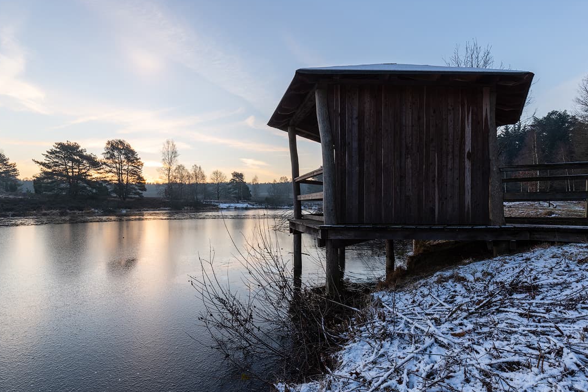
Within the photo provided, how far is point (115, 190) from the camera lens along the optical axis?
164ft

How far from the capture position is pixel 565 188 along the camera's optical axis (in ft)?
103

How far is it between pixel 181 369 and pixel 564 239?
6.51 m

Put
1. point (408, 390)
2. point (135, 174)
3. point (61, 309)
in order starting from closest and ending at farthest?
point (408, 390) < point (61, 309) < point (135, 174)

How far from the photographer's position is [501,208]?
5.80 m

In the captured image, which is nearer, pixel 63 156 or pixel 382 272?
pixel 382 272

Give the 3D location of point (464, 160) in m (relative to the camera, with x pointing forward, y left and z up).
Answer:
(5.88, -3.08, 0.65)

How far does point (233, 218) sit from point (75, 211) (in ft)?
70.2

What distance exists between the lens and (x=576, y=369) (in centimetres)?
221

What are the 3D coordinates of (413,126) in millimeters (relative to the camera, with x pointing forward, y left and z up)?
(5880, -2152, 1254)

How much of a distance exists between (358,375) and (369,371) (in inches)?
3.8

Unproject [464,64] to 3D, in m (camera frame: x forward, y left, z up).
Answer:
(18.64, -9.70, 7.47)

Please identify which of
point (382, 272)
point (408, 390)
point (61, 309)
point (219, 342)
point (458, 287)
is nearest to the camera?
point (408, 390)

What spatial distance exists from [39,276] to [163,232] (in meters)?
11.5

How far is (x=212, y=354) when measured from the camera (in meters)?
4.86

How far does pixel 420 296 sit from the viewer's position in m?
4.22

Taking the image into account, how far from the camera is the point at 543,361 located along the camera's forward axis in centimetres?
234

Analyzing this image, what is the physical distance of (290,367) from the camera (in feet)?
13.3

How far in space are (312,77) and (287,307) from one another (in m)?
3.83

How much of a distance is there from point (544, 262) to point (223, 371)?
4.68 meters

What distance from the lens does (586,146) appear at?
25762 mm

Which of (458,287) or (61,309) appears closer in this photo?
(458,287)

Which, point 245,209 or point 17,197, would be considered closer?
point 17,197
